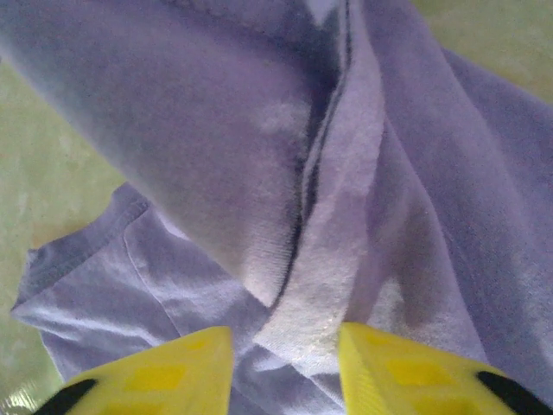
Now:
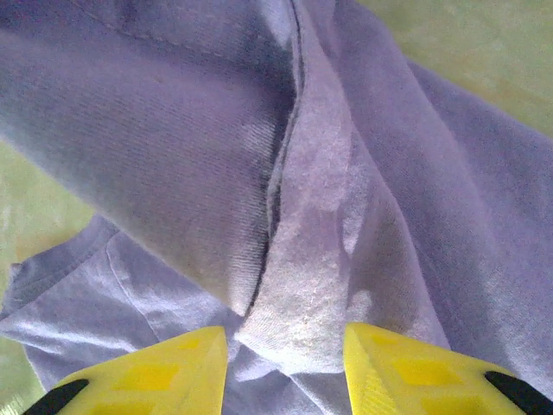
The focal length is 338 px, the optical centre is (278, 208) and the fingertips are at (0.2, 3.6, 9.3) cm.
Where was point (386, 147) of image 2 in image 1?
[418, 133]
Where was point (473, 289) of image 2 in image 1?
[508, 281]
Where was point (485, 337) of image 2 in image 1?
[519, 331]
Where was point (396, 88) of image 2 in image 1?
[428, 74]
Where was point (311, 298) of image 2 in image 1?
[340, 289]
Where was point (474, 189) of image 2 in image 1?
[509, 178]
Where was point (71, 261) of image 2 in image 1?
[87, 248]
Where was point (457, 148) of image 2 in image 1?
[490, 135]
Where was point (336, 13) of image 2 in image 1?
out of view
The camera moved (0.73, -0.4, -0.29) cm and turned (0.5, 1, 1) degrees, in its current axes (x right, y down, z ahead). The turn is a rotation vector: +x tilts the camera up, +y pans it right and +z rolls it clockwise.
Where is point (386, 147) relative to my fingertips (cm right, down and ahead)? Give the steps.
Same point in image 1: (418, 133)
Lens distortion: small
Without the rotation = (418, 133) rotated by (-0.5, -1, -1) degrees = (410, 134)
Parallax in x = 410 - 386 = 24 px
Pixels from centre = 410 - 278 = 132 px
Depth = (focal length * move right - pixels from centre * move ahead) / parallax = (338 * 0.73 - 132 * (-0.29)) / 24 = (246.74 - (-38.28)) / 24 = 285.02 / 24 = 11.9 cm
Right of the camera = (x - centre x) * depth / focal length = (386 - 278) * 11.9 / 338 = 3.8 cm
Down from the camera = (y - centre y) * depth / focal length = (147 - 208) * 11.9 / 338 = -2.1 cm
Offset = (right, down, depth) - fingertips = (3.8, -2.1, 11.9) - (0.2, 3.6, 9.3) = (3.6, -5.7, 2.6) cm
Between the fingers? no
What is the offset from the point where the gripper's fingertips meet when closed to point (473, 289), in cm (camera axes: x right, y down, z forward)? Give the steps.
Same point in image 1: (508, 281)
Lens distortion: small
Without the rotation = (508, 281) rotated by (-0.5, -1, -1) degrees = (501, 279)
Parallax in x = 501 - 473 = 28 px
Pixels from centre = 501 - 278 = 223 px
Depth = (focal length * move right - pixels from centre * move ahead) / parallax = (338 * 0.73 - 223 * (-0.29)) / 28 = (246.74 - (-64.67)) / 28 = 311.41 / 28 = 11.1 cm
Right of the camera = (x - centre x) * depth / focal length = (473 - 278) * 11.1 / 338 = 6.4 cm
Down from the camera = (y - centre y) * depth / focal length = (289 - 208) * 11.1 / 338 = 2.7 cm
Offset = (right, down, depth) - fingertips = (6.4, 2.7, 11.1) - (0.2, 3.6, 9.3) = (6.2, -0.9, 1.8) cm
Between the fingers? no
